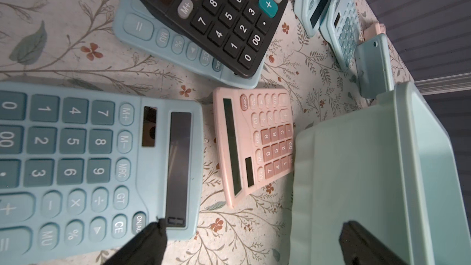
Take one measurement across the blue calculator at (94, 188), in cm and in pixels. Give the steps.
True size ≈ 12.1 cm
Edges: (94, 91), (94, 250)
Apparent size = 250 - 91 = 159 px
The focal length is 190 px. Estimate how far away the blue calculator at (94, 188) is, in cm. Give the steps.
Distance from the camera = focal length · true size / apparent size = 190 · 12.1 / 159 = 14.5 cm
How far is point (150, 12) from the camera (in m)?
0.163
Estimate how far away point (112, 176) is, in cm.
15.9
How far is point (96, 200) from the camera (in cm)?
15.3
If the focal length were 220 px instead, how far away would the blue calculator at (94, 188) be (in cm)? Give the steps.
Distance from the camera = focal length · true size / apparent size = 220 · 12.1 / 159 = 16.7 cm
